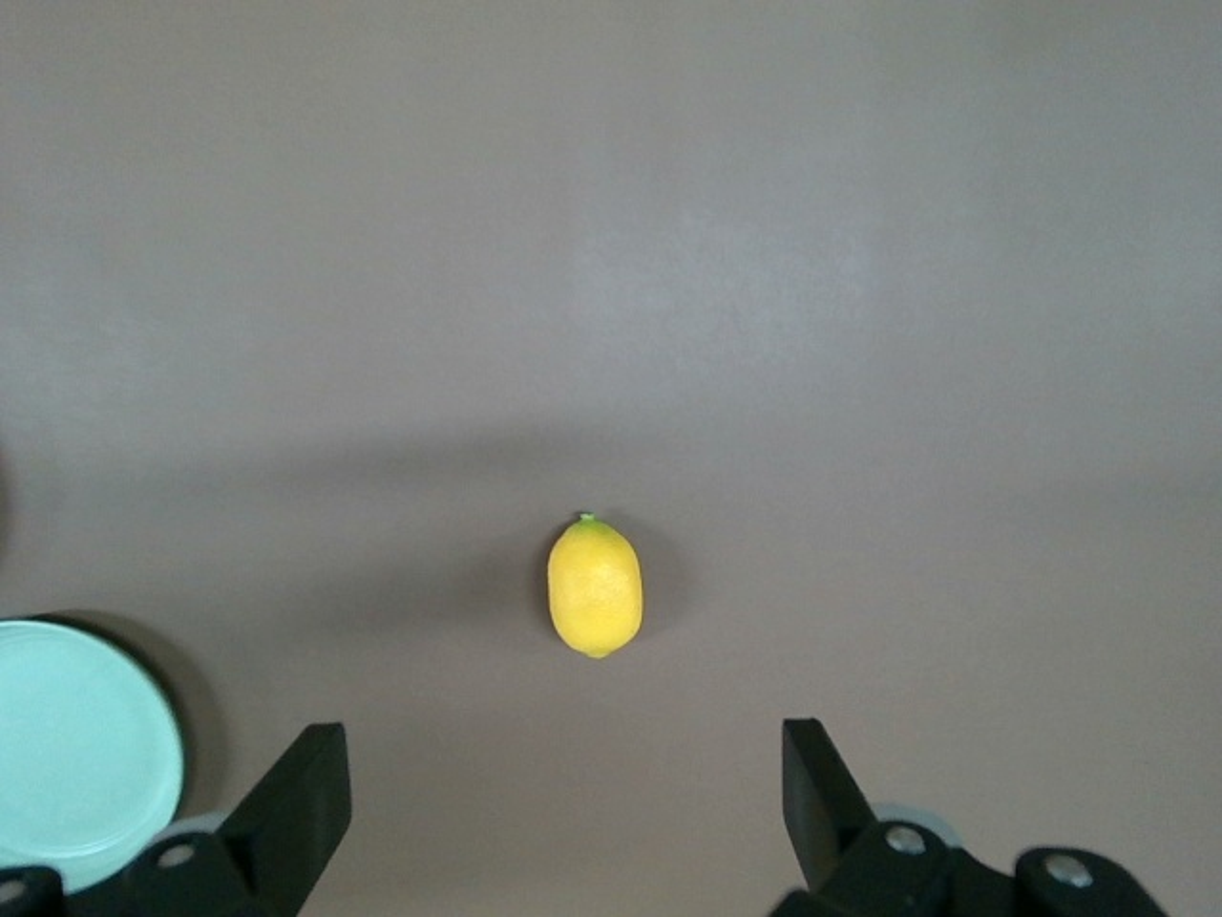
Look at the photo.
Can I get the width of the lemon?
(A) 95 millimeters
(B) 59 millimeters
B
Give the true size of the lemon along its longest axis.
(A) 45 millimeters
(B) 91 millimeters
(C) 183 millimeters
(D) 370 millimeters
B
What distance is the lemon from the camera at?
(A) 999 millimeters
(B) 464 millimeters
B
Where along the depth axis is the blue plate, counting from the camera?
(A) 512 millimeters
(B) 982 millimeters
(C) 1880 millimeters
A
